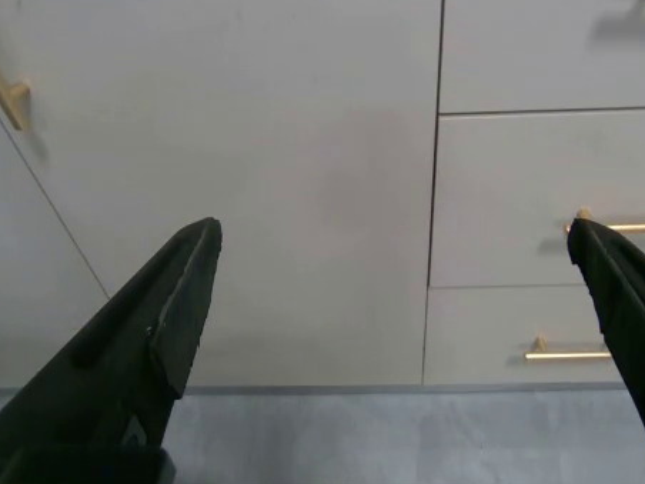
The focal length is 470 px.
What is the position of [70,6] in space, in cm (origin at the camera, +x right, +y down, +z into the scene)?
(-17.7, -16.7, 34.4)

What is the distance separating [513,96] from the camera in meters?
0.352

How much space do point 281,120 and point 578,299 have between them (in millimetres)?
377

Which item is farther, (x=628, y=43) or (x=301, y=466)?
(x=301, y=466)

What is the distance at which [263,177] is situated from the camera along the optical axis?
16.95 inches

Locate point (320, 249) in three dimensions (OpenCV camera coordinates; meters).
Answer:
(-0.001, 0.008, 0.485)

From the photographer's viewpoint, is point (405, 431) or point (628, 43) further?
point (405, 431)

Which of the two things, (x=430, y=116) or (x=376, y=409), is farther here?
(x=376, y=409)

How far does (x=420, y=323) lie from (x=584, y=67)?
32.5cm

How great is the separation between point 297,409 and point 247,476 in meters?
0.117

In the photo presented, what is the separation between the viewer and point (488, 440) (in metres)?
0.665

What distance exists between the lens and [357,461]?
683 mm

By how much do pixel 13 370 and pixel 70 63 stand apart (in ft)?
1.815

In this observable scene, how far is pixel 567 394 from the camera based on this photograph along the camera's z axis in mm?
681

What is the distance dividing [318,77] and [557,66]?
180mm

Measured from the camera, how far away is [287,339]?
603 mm

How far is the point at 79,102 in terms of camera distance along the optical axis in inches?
15.71

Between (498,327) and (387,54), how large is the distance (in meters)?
0.355

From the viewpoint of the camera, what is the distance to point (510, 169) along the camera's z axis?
39.5 centimetres

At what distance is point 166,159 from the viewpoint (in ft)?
1.408

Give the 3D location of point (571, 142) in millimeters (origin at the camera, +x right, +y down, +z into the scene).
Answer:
(209, -84, 372)
